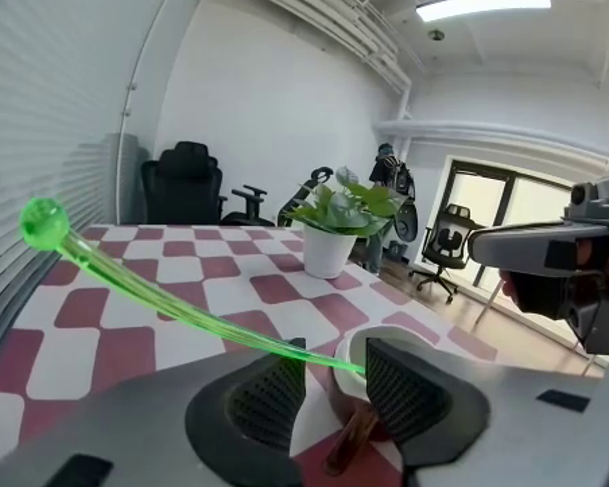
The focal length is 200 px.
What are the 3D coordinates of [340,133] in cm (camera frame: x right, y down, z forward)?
(45.4, -151.0, 253.6)

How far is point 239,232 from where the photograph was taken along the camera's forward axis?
1.827ft

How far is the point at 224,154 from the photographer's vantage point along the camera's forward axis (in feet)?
6.438

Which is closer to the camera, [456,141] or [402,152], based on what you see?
[456,141]

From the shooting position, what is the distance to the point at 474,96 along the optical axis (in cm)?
173.0

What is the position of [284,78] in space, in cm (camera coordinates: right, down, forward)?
(-28.0, -184.9, 192.6)

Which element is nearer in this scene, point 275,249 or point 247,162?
point 275,249

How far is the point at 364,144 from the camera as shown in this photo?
2801 mm

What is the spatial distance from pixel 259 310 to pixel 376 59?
311.1 cm

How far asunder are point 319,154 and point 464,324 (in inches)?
101.47

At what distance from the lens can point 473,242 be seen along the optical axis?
0.123 metres

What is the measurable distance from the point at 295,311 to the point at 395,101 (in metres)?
3.901

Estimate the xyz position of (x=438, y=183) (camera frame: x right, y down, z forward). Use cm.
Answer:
(192.3, -88.8, 247.5)

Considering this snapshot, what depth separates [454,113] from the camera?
6.565 feet

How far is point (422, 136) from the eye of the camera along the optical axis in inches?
97.80

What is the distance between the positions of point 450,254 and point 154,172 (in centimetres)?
317.6

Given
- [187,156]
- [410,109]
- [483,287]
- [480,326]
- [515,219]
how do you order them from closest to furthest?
[187,156], [480,326], [515,219], [483,287], [410,109]

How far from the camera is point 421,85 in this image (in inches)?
91.82

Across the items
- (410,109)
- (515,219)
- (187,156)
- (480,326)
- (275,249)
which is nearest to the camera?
(275,249)

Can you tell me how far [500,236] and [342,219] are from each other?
18.2cm

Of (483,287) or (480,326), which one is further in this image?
(483,287)

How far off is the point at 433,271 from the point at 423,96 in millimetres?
2712

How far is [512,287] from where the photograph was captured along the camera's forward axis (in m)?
0.119
